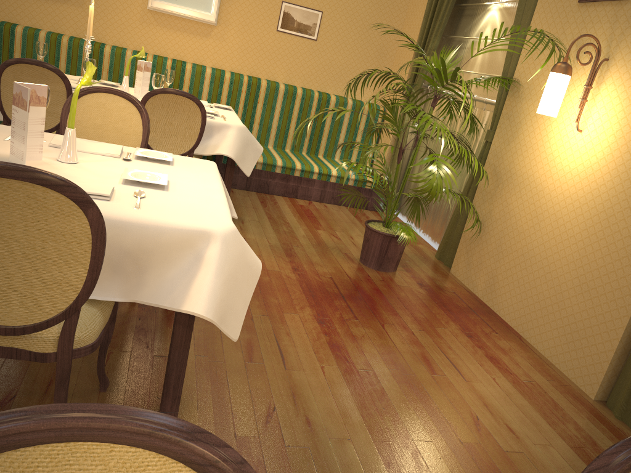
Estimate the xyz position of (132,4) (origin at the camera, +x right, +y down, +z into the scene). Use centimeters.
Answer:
(-176, -223, 526)

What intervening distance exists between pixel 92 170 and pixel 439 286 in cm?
266

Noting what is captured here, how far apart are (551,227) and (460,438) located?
1609 millimetres

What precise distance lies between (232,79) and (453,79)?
2795 mm

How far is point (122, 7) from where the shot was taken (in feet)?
17.2

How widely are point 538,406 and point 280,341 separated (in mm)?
1294

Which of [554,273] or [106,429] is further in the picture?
[554,273]

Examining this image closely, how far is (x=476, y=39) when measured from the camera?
4795 millimetres

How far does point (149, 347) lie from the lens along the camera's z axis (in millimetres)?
2381

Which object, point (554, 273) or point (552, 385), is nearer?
point (552, 385)

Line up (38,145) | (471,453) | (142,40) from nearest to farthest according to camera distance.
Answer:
(38,145) < (471,453) < (142,40)

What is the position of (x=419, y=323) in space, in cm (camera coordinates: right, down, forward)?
(62, 52, 327)

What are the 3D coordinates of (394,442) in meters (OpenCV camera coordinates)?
(0.31, 0.81, 2.14)

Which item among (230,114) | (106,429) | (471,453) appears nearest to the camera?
(106,429)

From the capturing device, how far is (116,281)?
5.54ft

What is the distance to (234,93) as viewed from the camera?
5582 millimetres

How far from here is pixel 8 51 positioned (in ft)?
16.4

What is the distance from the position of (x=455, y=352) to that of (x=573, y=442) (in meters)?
0.74

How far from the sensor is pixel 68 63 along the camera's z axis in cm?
514

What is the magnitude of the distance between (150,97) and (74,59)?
2.17 m

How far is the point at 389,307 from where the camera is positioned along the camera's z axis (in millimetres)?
3388

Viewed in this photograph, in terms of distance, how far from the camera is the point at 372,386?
98.0 inches

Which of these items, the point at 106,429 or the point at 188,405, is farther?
the point at 188,405
